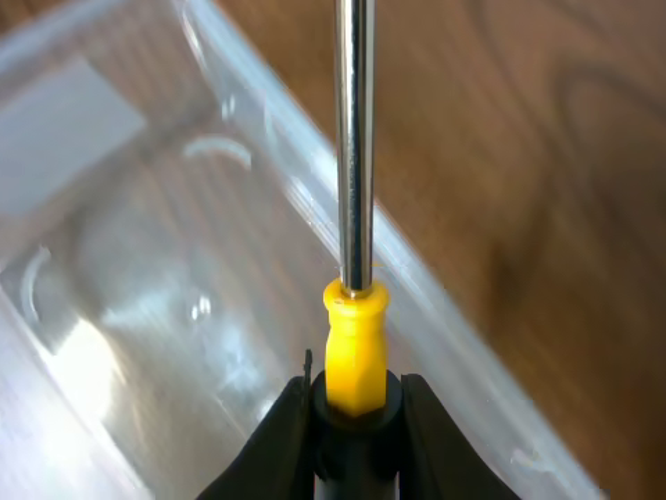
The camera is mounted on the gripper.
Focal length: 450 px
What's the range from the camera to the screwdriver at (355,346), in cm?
7.7 centimeters
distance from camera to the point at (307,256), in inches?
9.9 inches
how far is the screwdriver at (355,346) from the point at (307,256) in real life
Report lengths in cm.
17.7 centimeters
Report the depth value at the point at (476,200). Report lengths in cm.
25.6 centimeters
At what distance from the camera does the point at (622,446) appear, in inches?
9.6 inches
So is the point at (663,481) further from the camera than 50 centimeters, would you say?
no
